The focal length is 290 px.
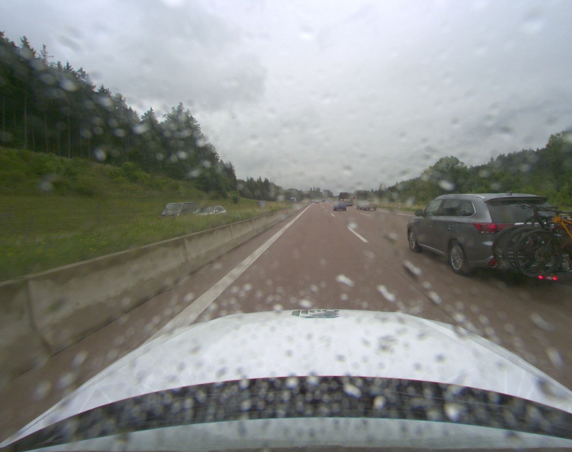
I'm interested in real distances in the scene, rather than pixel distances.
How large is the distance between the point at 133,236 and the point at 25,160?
2069 inches

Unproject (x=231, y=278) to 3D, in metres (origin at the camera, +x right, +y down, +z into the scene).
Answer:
(-1.07, 1.02, 6.11)

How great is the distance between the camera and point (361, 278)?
5.72 meters

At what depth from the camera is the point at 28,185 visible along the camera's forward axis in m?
37.8

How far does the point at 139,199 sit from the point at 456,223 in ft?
187

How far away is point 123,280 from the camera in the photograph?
4.68 meters

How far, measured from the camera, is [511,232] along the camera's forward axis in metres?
4.08

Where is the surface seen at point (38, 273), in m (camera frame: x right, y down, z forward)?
(-2.71, 0.51, 3.55)

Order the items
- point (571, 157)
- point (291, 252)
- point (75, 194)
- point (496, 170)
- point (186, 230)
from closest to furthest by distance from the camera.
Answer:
point (186, 230) → point (291, 252) → point (75, 194) → point (571, 157) → point (496, 170)

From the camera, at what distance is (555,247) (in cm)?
341

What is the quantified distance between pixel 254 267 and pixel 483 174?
72.8m

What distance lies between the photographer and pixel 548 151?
51234mm

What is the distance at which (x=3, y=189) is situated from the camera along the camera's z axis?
112 ft

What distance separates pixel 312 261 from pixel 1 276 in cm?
554

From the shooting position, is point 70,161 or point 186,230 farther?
point 70,161

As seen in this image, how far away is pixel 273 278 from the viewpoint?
6.05 m

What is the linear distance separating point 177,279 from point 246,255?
2.76 meters

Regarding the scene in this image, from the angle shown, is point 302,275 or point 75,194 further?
point 75,194

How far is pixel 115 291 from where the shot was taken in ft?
14.8

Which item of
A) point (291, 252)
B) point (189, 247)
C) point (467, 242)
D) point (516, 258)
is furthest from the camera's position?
point (291, 252)

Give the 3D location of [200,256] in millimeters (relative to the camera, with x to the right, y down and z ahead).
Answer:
(-2040, 713, 7420)

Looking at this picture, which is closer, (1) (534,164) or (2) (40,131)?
(1) (534,164)

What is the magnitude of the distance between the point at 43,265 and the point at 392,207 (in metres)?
48.6
